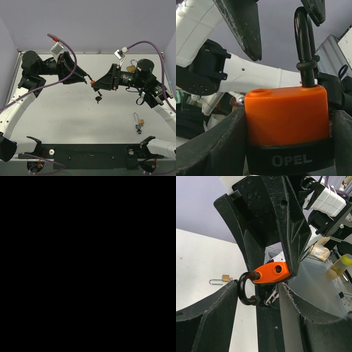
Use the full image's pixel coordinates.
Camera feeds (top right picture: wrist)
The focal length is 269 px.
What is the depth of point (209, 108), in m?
1.523
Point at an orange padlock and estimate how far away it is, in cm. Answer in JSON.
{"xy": [286, 114], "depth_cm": 13.1}
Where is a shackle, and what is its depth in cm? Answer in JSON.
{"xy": [302, 37], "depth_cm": 13.5}
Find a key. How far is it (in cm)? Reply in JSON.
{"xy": [288, 155], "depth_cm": 13.0}
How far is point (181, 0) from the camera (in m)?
0.362
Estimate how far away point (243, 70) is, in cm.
52.5
